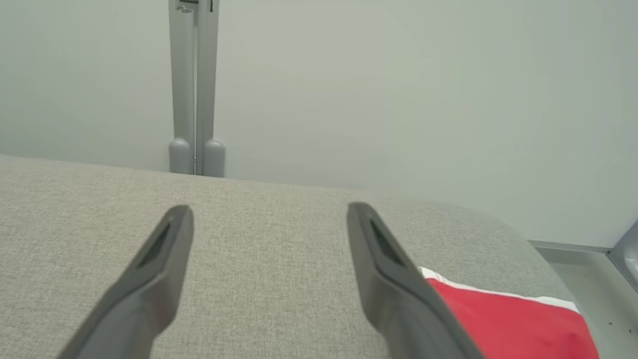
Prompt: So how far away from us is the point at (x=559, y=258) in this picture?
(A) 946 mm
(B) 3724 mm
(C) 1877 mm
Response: (A) 946 mm

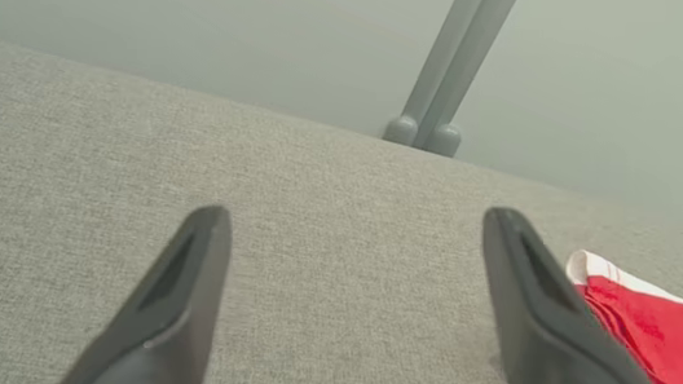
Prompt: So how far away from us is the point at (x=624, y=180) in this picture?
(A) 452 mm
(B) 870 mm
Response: (B) 870 mm

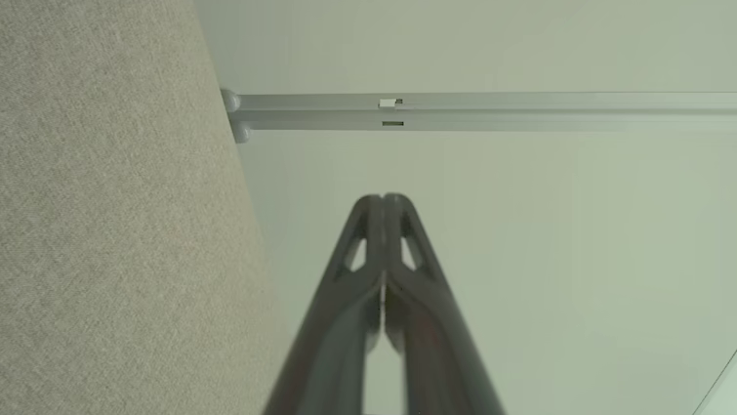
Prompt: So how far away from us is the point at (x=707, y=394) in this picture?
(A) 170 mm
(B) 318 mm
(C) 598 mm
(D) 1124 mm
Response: (D) 1124 mm

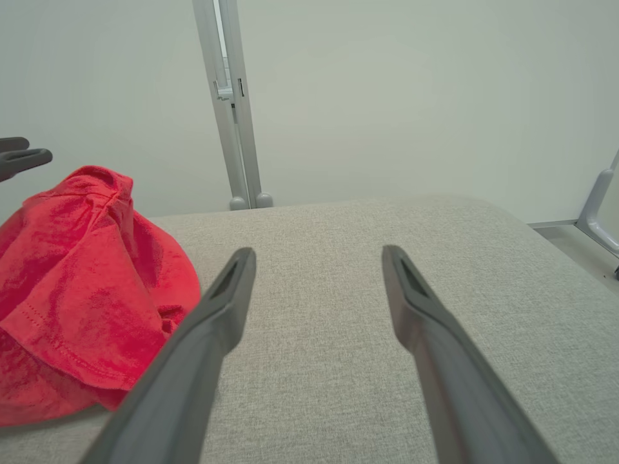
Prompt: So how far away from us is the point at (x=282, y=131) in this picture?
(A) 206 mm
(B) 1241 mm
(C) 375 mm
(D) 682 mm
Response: (D) 682 mm

